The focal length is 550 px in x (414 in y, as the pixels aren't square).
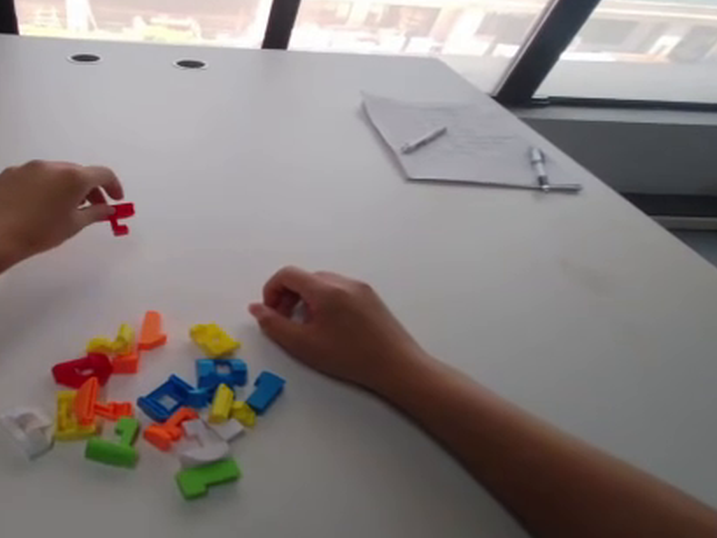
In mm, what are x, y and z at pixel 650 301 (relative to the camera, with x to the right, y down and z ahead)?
(250, 38, 643)

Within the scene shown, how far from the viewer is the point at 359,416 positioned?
40.5cm

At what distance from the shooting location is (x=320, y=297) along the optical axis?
40.9cm

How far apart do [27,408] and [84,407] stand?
4.0 centimetres

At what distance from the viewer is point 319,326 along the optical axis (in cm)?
40.8

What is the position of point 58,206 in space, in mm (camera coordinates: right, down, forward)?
(-203, -57, 340)

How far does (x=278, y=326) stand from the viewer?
422 mm

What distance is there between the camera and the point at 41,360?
0.353m

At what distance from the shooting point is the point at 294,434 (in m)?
0.379

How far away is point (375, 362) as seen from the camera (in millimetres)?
413

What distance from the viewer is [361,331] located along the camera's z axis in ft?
1.342

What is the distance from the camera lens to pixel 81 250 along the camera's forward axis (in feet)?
1.438

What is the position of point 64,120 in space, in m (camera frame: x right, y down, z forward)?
(-0.710, -0.498, 1.207)
